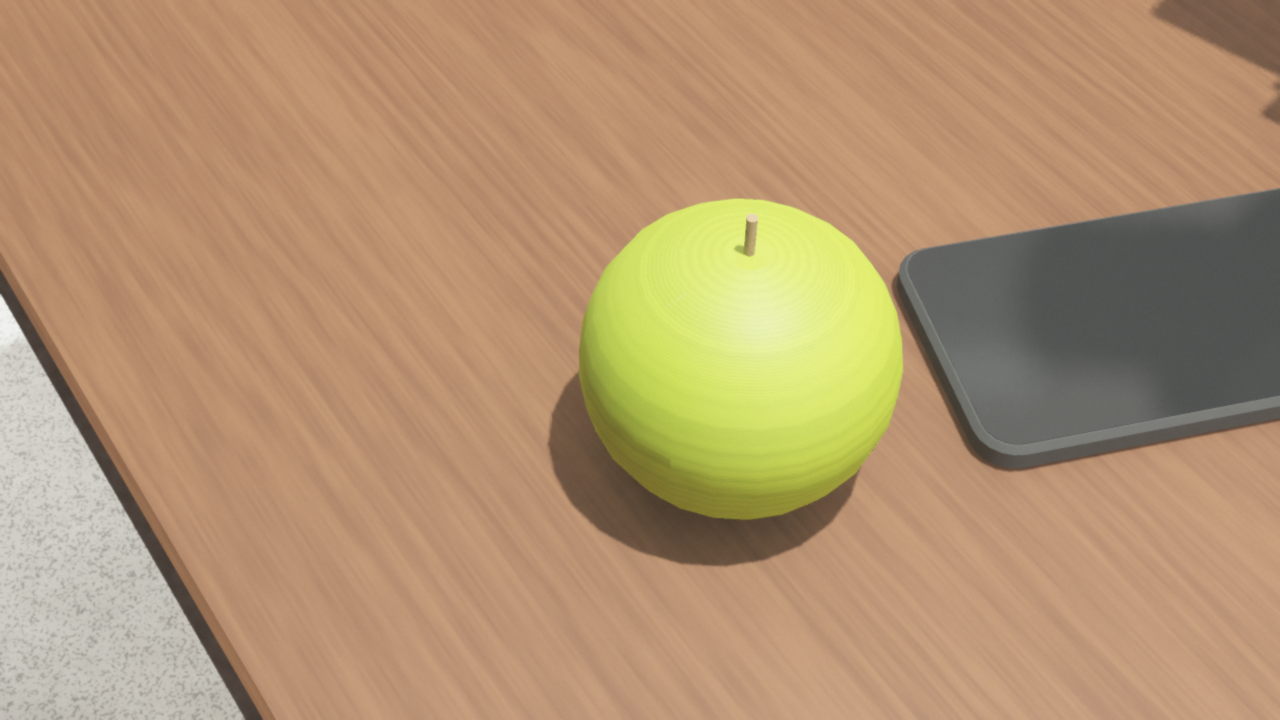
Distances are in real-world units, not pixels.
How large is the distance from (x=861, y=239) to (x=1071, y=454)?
0.09m

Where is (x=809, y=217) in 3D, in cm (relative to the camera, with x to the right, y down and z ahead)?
(3.7, -3.1, 39.5)

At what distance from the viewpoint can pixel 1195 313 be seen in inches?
17.76

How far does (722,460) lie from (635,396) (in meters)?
0.02

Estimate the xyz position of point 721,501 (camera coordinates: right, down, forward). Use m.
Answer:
(0.018, 0.031, 0.386)

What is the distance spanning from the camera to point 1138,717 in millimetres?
383

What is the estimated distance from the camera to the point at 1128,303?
1.486 ft

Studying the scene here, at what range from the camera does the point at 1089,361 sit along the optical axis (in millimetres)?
440

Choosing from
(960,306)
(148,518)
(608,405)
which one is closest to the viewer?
(608,405)

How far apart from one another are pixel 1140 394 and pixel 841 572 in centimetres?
8.9

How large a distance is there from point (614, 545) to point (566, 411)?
0.04 m

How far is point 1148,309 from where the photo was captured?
17.79 inches

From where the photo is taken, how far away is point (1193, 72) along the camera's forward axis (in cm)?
52.8

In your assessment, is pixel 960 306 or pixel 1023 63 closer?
pixel 960 306

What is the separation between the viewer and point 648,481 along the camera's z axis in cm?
39.2

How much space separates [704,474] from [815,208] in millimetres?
130

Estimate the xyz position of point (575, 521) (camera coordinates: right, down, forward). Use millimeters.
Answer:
(-15, 37, 415)

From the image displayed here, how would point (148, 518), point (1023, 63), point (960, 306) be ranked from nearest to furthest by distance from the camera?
point (148, 518)
point (960, 306)
point (1023, 63)

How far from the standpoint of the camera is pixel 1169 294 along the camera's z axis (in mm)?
455

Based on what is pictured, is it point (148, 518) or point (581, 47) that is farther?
point (581, 47)

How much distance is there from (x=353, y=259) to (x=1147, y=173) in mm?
220

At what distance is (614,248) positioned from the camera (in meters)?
0.47

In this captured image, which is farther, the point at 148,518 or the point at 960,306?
the point at 960,306
